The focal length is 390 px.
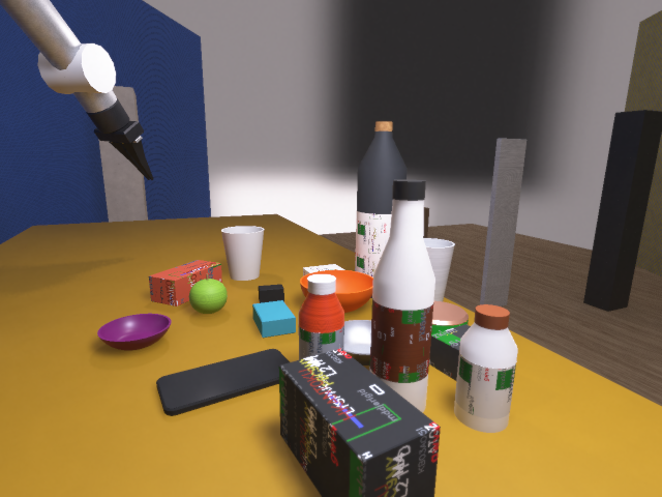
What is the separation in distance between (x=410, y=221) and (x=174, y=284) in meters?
0.46

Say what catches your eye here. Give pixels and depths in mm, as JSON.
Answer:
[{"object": "bowl", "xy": [134, 330], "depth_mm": 560}, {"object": "bottle", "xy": [375, 197], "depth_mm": 675}]

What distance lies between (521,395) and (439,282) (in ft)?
0.88

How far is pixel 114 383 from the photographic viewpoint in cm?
44.2

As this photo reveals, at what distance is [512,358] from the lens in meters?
0.36

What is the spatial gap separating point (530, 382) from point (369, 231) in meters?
0.34

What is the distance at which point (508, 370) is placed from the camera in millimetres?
357

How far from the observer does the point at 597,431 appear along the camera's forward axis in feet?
1.23

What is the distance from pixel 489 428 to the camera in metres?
0.37

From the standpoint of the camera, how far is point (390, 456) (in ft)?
0.82

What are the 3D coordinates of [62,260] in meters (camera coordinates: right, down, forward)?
(-0.649, 0.029, 0.948)

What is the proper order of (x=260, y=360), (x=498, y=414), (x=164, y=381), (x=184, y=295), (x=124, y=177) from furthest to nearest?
(x=124, y=177) → (x=184, y=295) → (x=260, y=360) → (x=164, y=381) → (x=498, y=414)

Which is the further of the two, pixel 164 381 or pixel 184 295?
pixel 184 295

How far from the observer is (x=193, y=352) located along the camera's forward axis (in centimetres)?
51.4

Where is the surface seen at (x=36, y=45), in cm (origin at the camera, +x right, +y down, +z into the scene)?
(-49.1, -33.9, 65.4)

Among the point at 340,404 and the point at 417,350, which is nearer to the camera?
the point at 340,404

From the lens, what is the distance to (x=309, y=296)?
1.351 ft

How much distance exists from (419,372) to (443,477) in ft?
0.30
